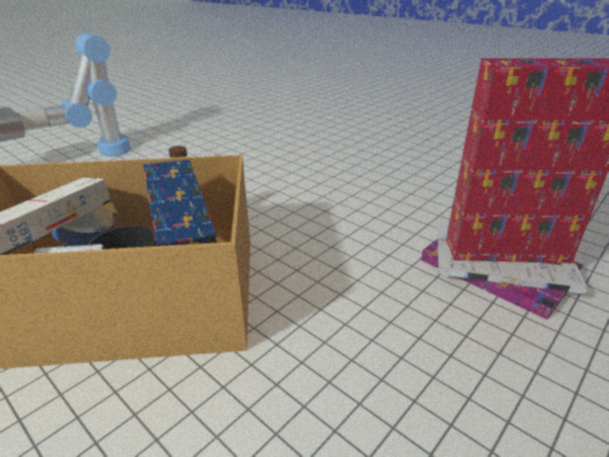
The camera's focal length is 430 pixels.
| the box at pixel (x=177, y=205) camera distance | 56 centimetres. |
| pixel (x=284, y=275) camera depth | 71 centimetres. |
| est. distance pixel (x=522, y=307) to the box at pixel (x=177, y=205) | 51 centimetres. |
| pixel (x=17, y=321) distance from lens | 51 centimetres. |
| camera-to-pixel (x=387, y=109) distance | 147 centimetres. |
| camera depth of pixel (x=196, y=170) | 70 centimetres. |
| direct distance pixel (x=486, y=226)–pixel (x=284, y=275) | 32 centimetres. |
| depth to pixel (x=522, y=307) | 63 centimetres. |
